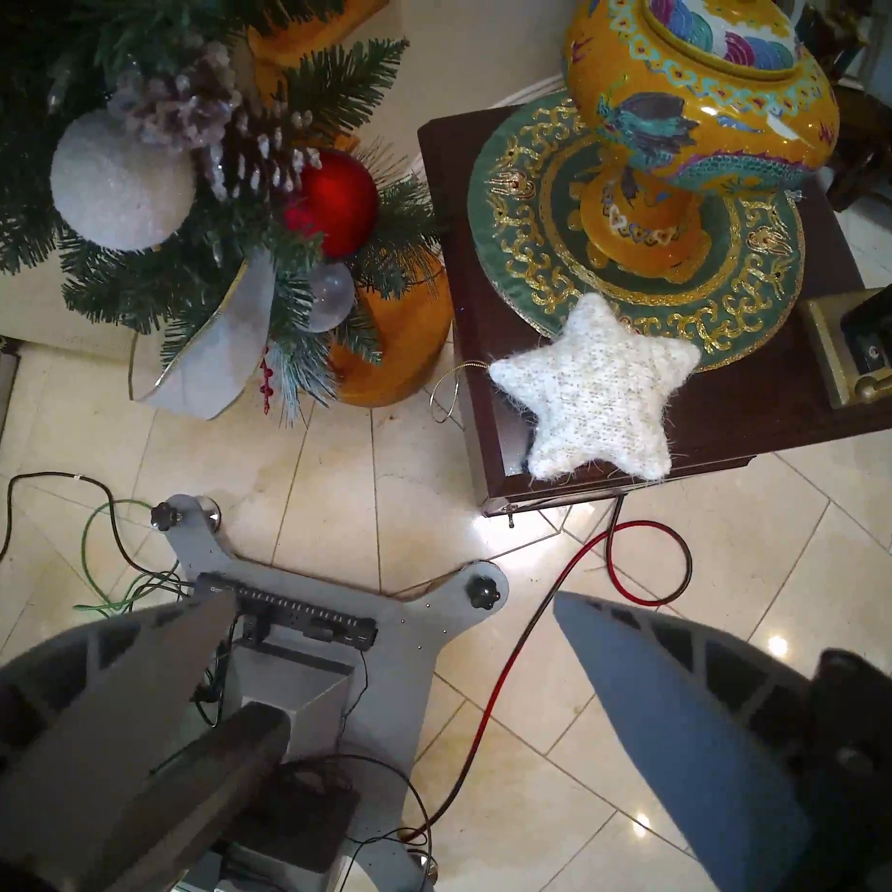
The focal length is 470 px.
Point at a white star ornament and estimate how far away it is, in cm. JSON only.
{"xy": [595, 389], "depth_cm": 26.5}
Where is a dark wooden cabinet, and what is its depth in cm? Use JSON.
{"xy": [720, 426], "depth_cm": 29.7}
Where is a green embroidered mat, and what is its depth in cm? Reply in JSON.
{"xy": [521, 220], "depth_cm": 33.0}
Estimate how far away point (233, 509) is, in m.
1.08
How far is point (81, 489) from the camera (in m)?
1.16
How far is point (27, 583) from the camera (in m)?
1.16
